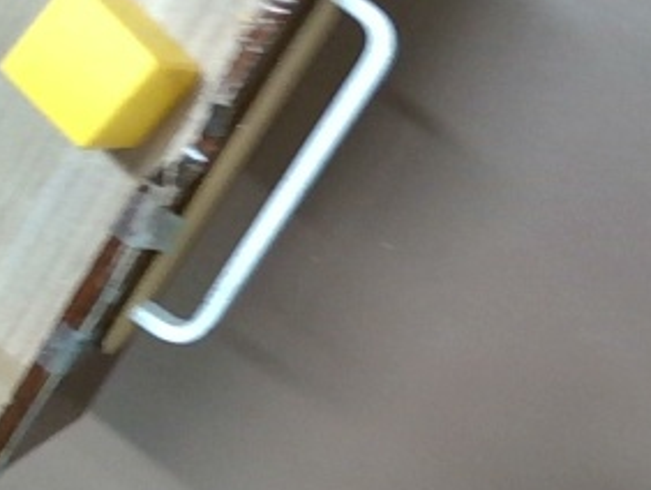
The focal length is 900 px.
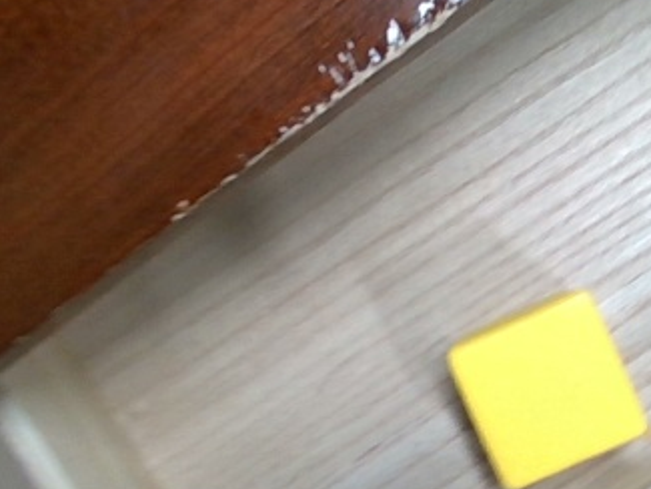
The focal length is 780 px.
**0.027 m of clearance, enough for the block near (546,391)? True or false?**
false

